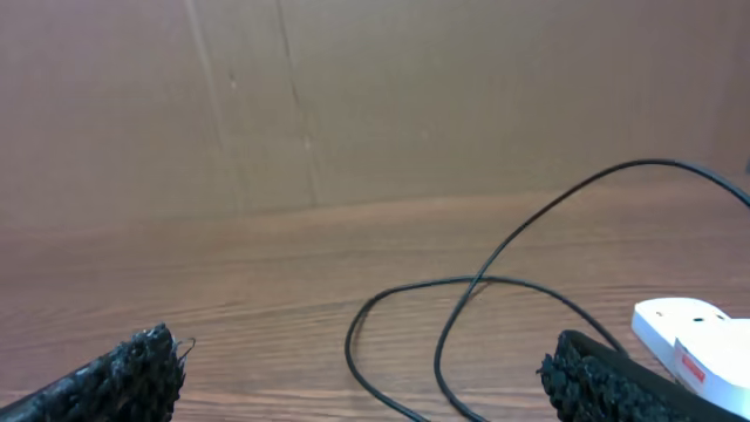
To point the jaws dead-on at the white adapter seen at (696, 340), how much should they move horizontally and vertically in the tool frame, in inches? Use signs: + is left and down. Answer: -8, 4
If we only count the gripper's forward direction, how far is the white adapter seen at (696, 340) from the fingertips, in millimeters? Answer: 122
